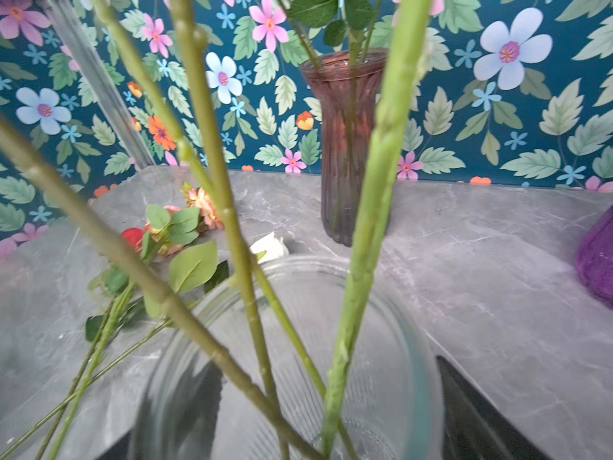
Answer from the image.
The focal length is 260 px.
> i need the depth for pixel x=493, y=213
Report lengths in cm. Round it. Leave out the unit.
36
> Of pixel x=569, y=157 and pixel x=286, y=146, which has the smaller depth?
pixel x=569, y=157
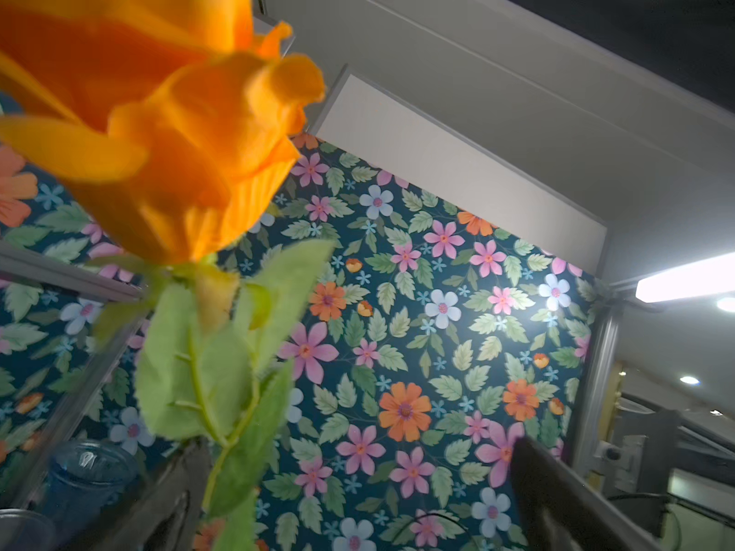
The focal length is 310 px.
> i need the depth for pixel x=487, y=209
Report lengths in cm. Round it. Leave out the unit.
93
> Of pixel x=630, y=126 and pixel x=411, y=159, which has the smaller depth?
pixel x=411, y=159
